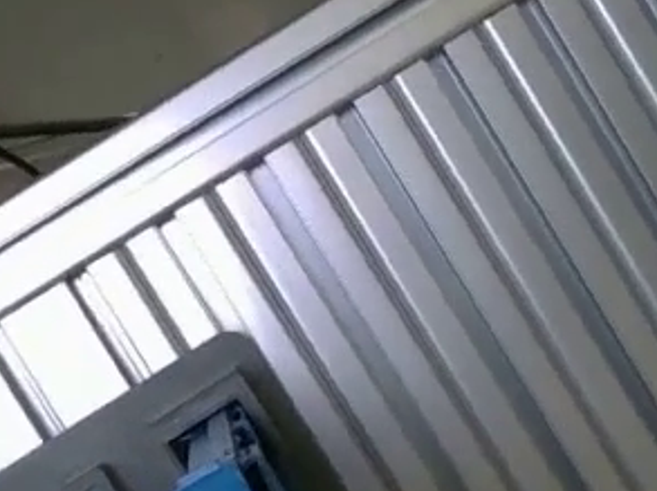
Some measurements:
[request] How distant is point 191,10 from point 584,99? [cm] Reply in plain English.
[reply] Somewhere around 88.3 centimeters.
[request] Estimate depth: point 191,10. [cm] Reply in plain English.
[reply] Roughly 117.2 centimeters from the viewpoint.
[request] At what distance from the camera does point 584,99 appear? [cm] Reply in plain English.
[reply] 37.0 centimeters from the camera.
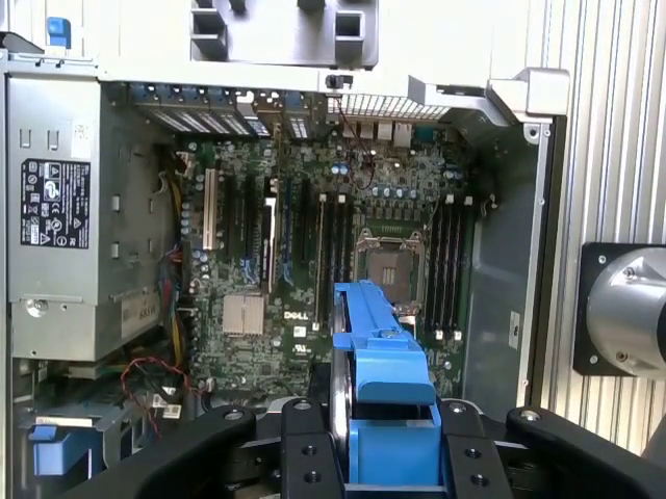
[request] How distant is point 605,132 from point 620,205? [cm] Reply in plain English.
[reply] Somewhere around 8.9 centimeters.
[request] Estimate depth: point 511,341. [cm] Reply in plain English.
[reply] Roughly 36.8 centimeters from the viewpoint.
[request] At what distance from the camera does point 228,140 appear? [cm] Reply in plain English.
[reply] 45.5 centimeters from the camera.
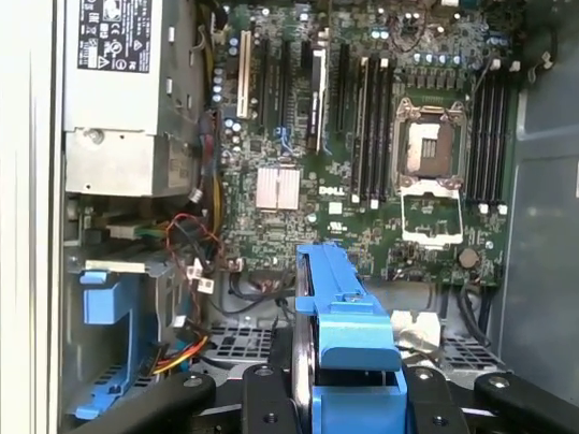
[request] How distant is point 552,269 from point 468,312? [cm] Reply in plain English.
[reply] Somewhere around 12.3 centimeters.
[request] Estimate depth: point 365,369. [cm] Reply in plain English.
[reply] Roughly 10.1 centimeters from the viewpoint.
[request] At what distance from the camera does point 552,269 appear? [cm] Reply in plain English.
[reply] 38.3 centimeters from the camera.
